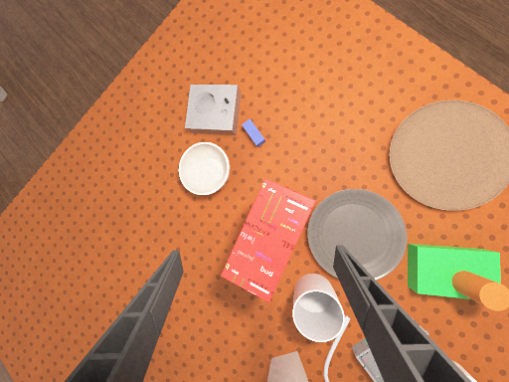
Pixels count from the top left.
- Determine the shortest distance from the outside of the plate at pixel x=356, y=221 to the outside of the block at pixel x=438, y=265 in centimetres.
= 0.9
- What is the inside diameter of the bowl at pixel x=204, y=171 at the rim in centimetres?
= 9.0
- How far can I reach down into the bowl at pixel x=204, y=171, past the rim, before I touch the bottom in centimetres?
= 3.6
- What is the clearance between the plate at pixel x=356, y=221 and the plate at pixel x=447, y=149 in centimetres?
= 3.0
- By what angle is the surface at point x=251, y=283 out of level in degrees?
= 0
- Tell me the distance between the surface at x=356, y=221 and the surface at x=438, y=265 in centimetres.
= 12.6
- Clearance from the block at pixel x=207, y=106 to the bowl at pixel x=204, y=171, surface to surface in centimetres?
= 2.7
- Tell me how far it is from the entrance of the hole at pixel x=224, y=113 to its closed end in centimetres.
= 0.6
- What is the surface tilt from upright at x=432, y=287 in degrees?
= 90
